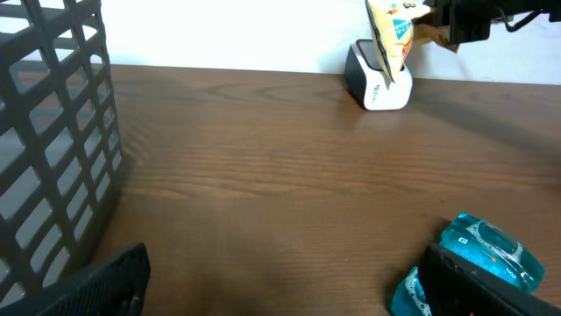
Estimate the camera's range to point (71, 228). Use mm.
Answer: 186 millimetres
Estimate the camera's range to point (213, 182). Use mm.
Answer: 321 millimetres
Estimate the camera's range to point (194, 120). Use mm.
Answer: 414 millimetres
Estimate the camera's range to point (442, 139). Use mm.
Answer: 442 millimetres
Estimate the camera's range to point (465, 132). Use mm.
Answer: 464 millimetres
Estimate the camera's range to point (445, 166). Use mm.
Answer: 388 millimetres
